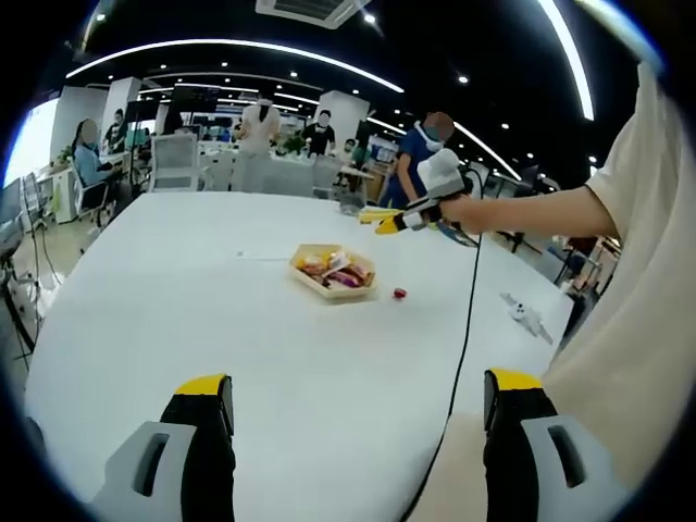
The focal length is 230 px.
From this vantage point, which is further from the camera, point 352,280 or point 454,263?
point 454,263

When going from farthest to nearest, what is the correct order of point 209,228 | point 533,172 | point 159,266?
point 533,172, point 209,228, point 159,266

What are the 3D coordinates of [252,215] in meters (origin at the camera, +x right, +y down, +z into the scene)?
(-0.353, -0.184, 0.740)

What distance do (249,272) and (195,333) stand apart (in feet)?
0.659

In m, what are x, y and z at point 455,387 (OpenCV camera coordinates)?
(0.174, 0.205, 0.332)

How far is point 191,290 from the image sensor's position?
0.356 meters

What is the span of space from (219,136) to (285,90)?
2208 mm

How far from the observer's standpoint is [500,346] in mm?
464

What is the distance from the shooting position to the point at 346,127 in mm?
5182

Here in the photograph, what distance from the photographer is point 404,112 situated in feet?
16.425

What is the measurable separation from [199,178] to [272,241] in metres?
1.608

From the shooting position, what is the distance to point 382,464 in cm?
20.0

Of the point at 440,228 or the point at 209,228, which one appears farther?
the point at 440,228

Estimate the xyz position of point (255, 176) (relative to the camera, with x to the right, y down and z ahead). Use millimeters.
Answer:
(-503, -467, 1035)

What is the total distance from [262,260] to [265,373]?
0.307 m

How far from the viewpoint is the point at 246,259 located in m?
0.499

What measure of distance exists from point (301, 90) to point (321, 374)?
6870mm

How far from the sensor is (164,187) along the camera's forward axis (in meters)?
1.402

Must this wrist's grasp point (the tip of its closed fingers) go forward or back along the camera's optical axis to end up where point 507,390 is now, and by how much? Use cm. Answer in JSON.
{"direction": "back", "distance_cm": 5.1}

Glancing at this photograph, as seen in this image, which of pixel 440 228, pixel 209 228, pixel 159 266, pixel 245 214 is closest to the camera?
pixel 159 266

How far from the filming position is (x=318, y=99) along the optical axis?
5.133 m

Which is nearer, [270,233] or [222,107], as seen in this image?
[270,233]

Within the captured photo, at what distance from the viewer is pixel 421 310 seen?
518 millimetres

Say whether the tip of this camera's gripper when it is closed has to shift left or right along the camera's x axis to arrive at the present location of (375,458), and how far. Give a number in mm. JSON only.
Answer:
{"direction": "right", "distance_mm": 29}

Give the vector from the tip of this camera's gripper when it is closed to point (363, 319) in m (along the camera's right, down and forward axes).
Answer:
(0.022, 0.048, 0.315)

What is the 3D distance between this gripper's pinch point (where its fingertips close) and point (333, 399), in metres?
0.194

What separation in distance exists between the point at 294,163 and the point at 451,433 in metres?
1.328
